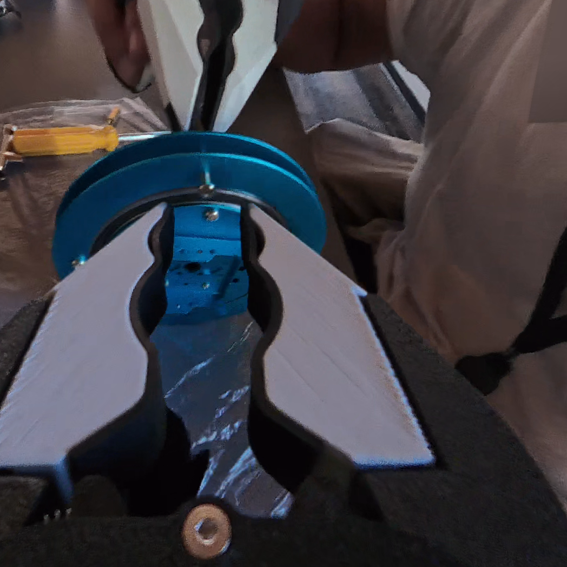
> Which one is less deep in the scene, pixel (x=306, y=78) or pixel (x=61, y=463)?
pixel (x=61, y=463)
> What's the depth of pixel (x=277, y=33) in this frame, in inches? Just the number.
7.6
> Pixel (x=402, y=34) farther than pixel (x=35, y=99) by, in inches? Just the number.
3.8
> Depth to pixel (x=163, y=331), please. Give it in inches. Just the number.
9.2
